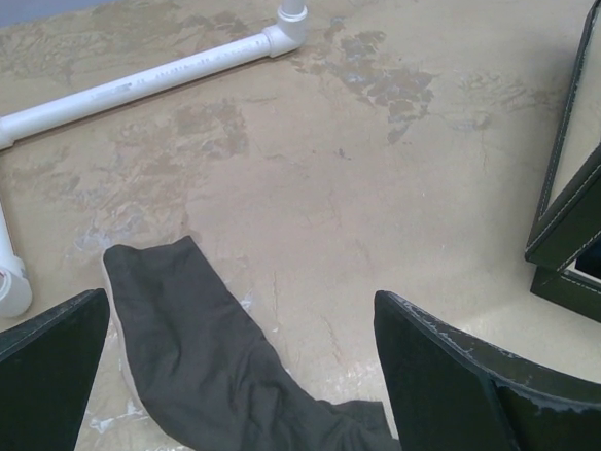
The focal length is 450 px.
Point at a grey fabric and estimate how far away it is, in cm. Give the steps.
Pixel: (223, 399)
Endpoints: (183, 443), (269, 343)
Apparent span = sqrt((269 - 183)**2 + (443 - 343)**2) = 132 px
Physical span ~ 9.6 cm
Distance = focal length * physical span / apparent span = 450 * 9.6 / 132 = 32.7 cm
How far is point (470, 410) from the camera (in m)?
0.08
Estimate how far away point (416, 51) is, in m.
0.53
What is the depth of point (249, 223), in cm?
42.5
